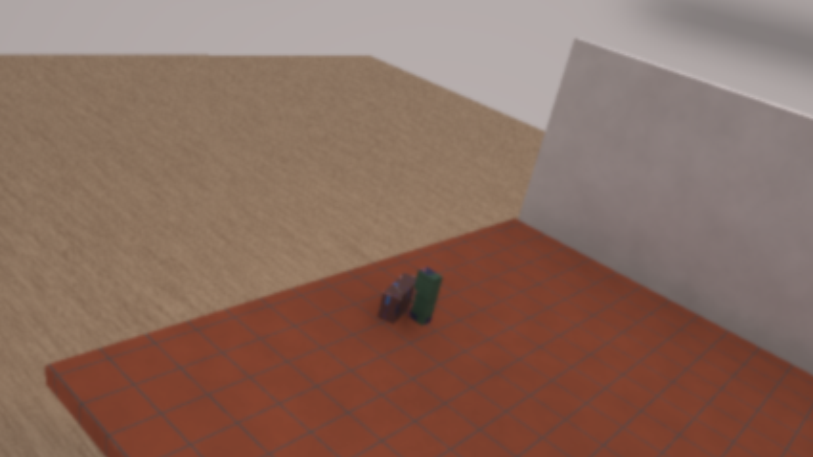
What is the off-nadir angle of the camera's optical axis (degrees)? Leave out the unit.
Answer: 65
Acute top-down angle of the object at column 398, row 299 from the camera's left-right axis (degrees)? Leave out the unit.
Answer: 67
